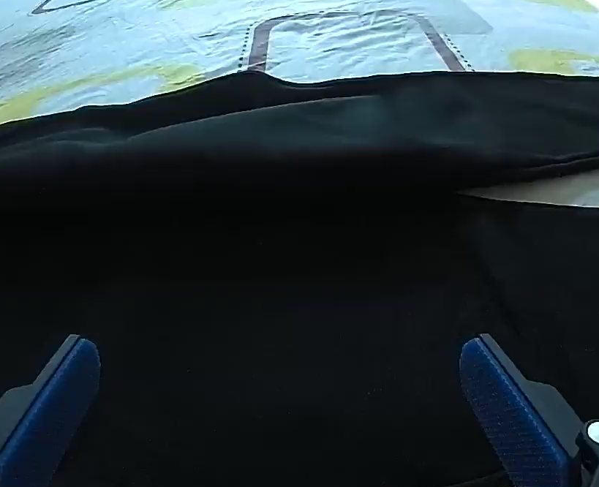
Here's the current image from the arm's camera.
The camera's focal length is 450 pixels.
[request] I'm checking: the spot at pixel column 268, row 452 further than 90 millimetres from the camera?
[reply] yes
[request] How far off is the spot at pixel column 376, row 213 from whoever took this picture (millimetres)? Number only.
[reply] 251
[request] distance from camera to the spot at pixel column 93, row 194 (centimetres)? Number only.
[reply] 23.8
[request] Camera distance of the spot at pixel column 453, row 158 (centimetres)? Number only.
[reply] 25.9
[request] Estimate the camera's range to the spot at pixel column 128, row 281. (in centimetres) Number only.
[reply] 22.0
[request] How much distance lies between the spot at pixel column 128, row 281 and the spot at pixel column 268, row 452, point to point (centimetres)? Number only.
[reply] 11.5
